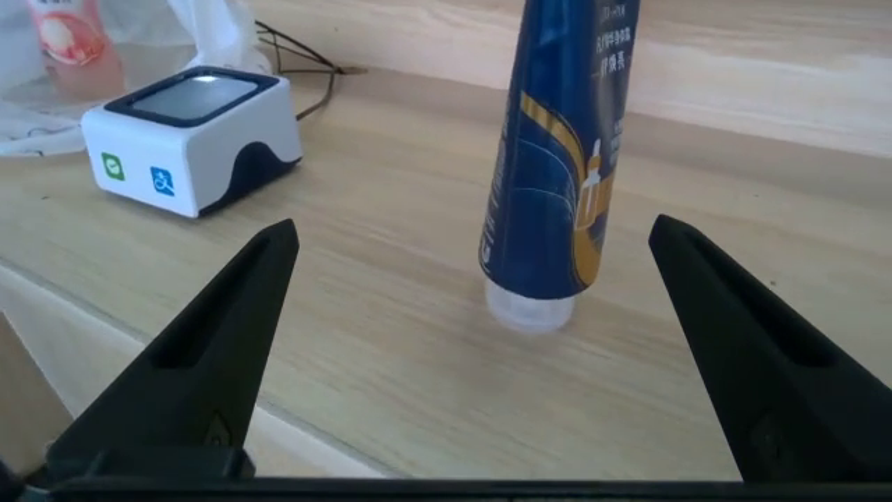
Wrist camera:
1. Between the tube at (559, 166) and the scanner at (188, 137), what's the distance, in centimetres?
About 23.7 cm
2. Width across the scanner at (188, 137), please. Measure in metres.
About 0.146 m
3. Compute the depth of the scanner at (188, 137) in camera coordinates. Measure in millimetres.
About 284 mm
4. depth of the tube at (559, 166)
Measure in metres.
About 0.169 m
